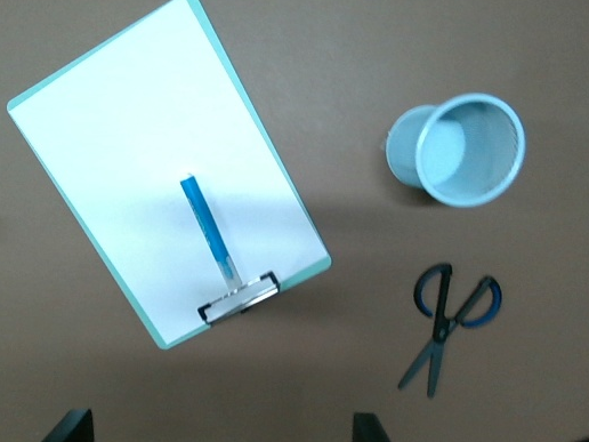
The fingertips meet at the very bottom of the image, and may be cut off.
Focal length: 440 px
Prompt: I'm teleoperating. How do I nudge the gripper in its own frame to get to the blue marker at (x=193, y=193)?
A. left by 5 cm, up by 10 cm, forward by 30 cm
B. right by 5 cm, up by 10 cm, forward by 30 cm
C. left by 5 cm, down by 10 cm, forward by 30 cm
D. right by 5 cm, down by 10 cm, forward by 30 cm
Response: A. left by 5 cm, up by 10 cm, forward by 30 cm

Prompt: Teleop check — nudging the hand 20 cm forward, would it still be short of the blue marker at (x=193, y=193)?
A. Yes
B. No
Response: A. Yes

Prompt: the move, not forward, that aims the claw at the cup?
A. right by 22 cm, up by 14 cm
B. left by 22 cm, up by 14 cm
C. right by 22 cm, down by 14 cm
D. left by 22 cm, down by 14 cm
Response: A. right by 22 cm, up by 14 cm

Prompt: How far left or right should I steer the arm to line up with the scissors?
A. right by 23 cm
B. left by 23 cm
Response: A. right by 23 cm

